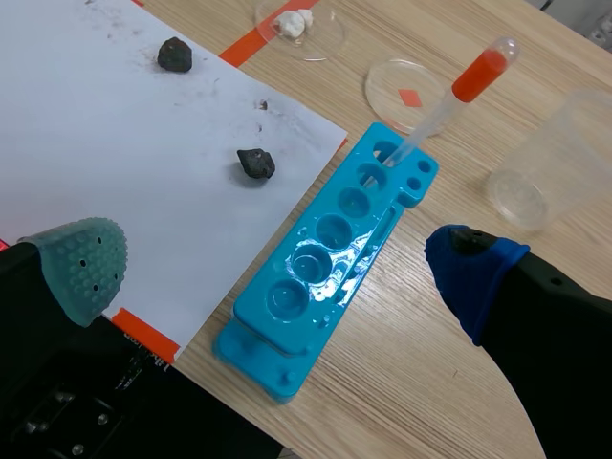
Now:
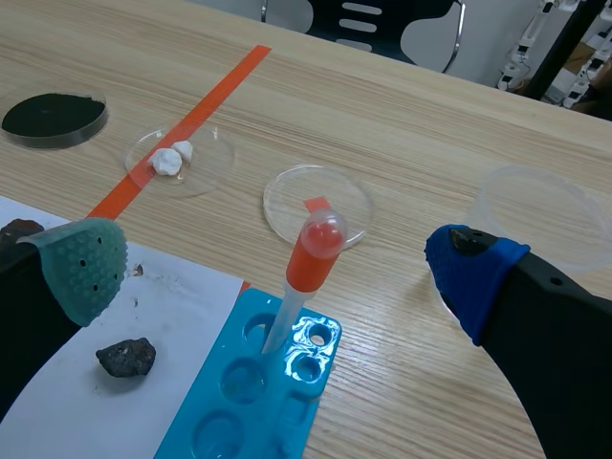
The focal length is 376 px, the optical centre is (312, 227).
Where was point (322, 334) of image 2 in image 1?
[426, 167]
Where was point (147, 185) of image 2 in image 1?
[272, 40]
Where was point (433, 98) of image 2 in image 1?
[527, 33]
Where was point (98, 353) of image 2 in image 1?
[238, 152]
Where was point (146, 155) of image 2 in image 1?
[273, 14]
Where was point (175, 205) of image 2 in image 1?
[294, 63]
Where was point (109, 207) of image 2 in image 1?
[240, 50]
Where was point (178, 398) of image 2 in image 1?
[288, 202]
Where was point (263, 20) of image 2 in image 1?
out of view
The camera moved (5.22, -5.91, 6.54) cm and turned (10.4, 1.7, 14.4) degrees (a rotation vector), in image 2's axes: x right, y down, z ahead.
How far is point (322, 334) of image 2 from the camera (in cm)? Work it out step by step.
Match in image 1: (426, 167)
Lens distortion: small
Corrected for the turn = (426, 167) rotated by (-10.4, -1.7, -14.4) degrees = (402, 211)
Parallax in y = 211 − 334 = -123 px
Pixels from centre = 211 − 227 = -16 px
Depth = (focal length × move down − pixels from centre × move ahead) ÷ parallax = (376 × (-5.91) − (-16) × 6.54) ÷ (-123) = (-2222.16 − (-104.64)) ÷ (-123) = -2117.52 ÷ (-123) = 17.2 cm
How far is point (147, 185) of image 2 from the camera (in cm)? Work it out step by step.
Match in image 1: (272, 40)
Lens distortion: small
Corrected for the turn = (272, 40) rotated by (-10.4, -1.7, -14.4) degrees = (229, 133)
Parallax in x = 229 − 147 = 82 px
Pixels from centre = 229 − 312 = -83 px
Depth = (focal length × move right − pixels from centre × move ahead) ÷ parallax = (376 × 5.22 − (-83) × 6.54) ÷ 82 = (1962.72 − (-542.82)) ÷ 82 = 2505.54 ÷ 82 = 30.6 cm
